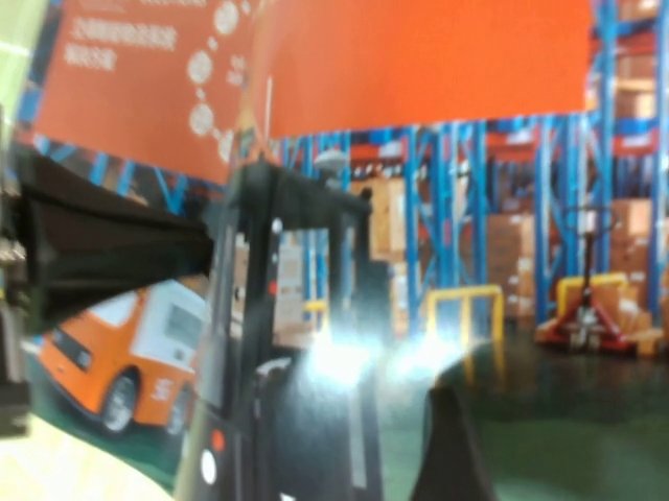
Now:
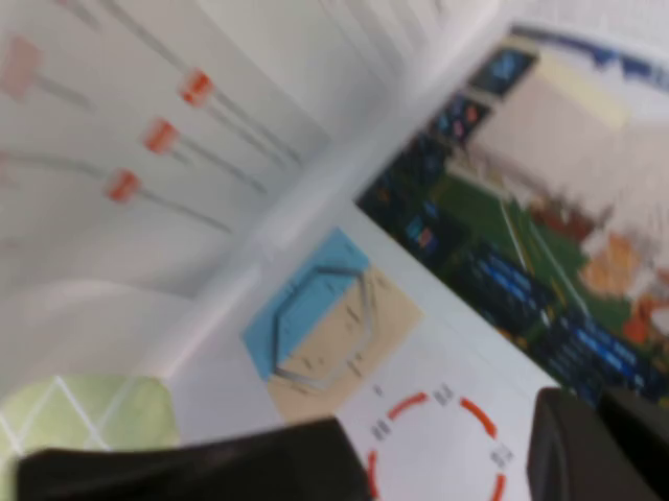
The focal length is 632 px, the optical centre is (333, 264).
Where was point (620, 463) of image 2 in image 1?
on the gripper
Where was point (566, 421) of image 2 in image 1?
on the gripper
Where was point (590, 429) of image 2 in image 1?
on the gripper
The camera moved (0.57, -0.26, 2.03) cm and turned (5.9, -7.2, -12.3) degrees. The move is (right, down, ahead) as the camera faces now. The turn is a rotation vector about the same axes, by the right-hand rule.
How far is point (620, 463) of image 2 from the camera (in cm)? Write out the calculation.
Match in image 1: it moves with the camera, so can't triangulate
Estimated depth ~ 8.8 cm
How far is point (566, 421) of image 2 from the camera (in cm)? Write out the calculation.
Match in image 1: it moves with the camera, so can't triangulate
Estimated depth ~ 10.0 cm
